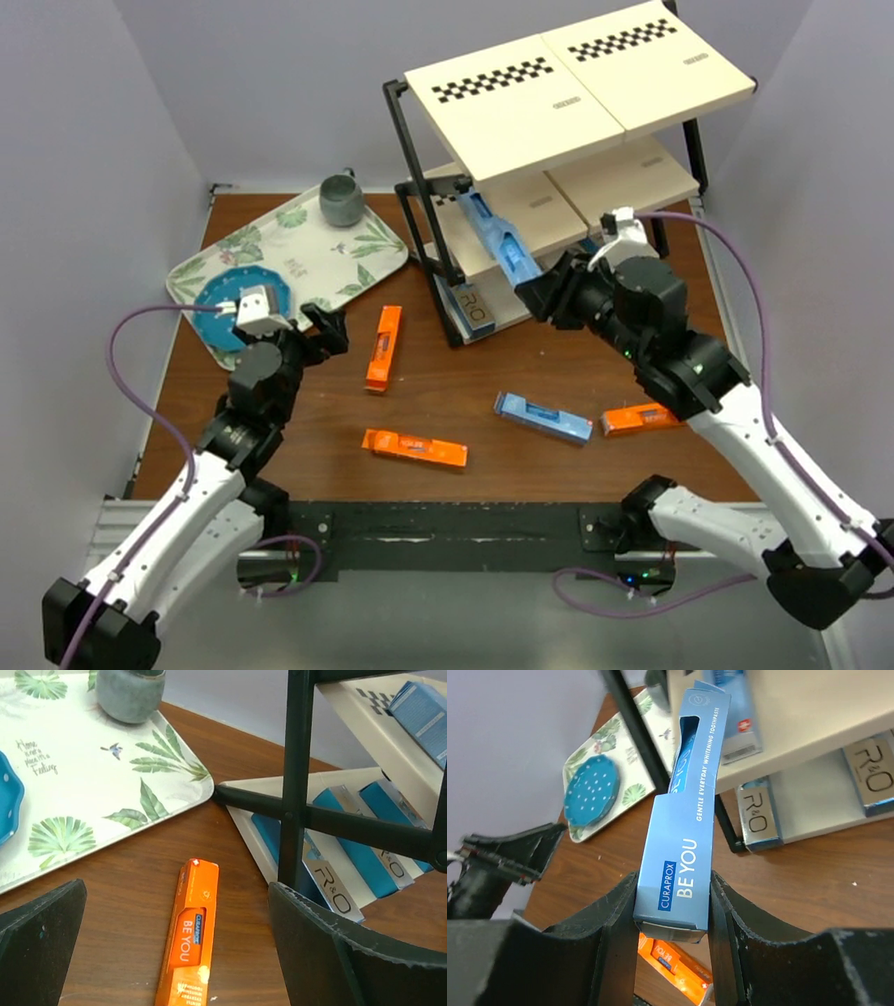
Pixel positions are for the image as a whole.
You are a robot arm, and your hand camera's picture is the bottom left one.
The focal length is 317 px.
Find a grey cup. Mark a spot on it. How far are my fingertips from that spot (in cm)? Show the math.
Where the fingertips would meet: pixel (176, 891), depth ≈ 14.8 cm
Grey cup: pixel (130, 682), depth ≈ 41.4 cm
Ahead = object depth − fingertip depth = 41.4 − 14.8 = 26.6 cm
Right of the fingertips ≈ -7.4 cm
Down from the fingertips ≈ -22.9 cm
Total distance = √(ahead² + right² + down²) = √(26.6² + (-7.4)² + (-22.9)²) = 35.9 cm
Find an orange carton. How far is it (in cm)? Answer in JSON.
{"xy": [191, 946], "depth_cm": 32.0}
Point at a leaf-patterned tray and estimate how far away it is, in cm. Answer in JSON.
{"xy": [91, 764], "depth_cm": 41.3}
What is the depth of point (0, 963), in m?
0.08
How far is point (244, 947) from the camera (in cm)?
37.2
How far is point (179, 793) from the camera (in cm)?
45.2
